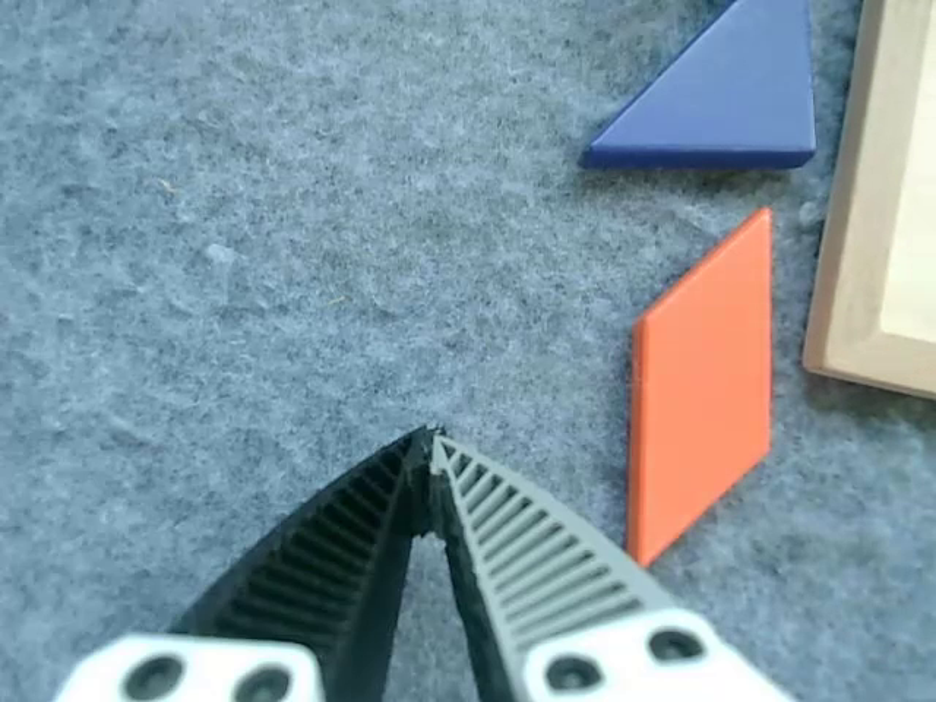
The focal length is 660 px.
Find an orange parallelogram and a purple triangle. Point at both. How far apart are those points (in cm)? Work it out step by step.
Orange parallelogram: at (702, 386), depth ~ 12.7 cm
Purple triangle: at (731, 97), depth ~ 13.1 cm
Gap in the image plane ~ 5.7 cm
Depth gap = 13.1 - 12.7 = 0.4 cm
Distance = sqrt(gap in the image plane**2 + depth gap**2) = sqrt(5.7**2 + 0.4**2) = 5.7 cm
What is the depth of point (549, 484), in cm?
13.4
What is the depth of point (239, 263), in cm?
13.7
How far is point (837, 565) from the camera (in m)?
0.132
